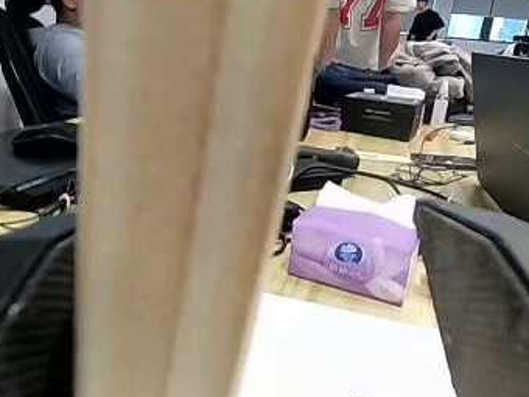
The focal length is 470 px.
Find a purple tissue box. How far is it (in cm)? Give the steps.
Location: (353, 251)
Endpoints: (293, 233), (412, 267)
Size in the image = √((412 - 293)² + (267 - 233)²) = 124 px
Physical size ≈ 12.0 cm
Distance from the camera = focal length × physical size / size in the image = 470 × 12.0 / 124 = 45.5 cm
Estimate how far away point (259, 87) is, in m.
0.052
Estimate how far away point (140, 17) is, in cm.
5.0
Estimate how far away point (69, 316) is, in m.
0.072
